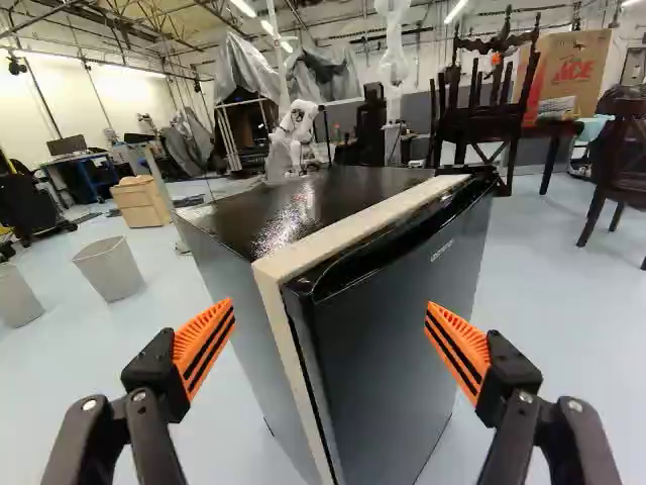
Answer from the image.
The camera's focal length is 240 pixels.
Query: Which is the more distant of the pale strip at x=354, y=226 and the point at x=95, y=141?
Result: point at x=95, y=141
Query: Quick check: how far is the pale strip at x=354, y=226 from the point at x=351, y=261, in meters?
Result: 0.07
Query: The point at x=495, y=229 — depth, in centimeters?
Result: 199
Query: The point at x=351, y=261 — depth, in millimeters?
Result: 236
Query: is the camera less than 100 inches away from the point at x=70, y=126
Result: No
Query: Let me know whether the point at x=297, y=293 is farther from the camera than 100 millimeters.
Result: Yes
